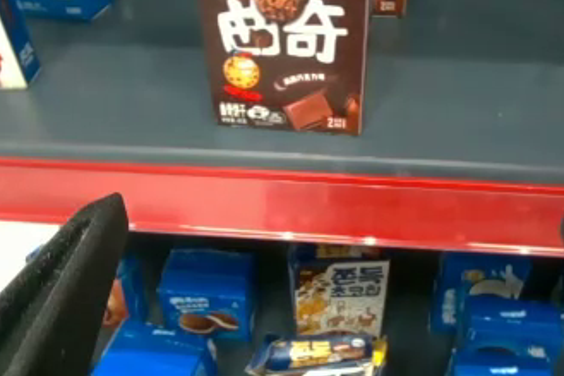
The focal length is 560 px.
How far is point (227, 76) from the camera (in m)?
0.321
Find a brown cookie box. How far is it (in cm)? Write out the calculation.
Location: (287, 24)
Endpoints: (204, 32), (366, 32)
Size in the image = 366 − 204 = 162 px
True size ≈ 8.7 cm
Depth = focal length × true size ÷ size in the image = 560 × 8.7 ÷ 162 = 30.1 cm
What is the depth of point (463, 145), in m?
0.326
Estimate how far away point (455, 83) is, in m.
0.374
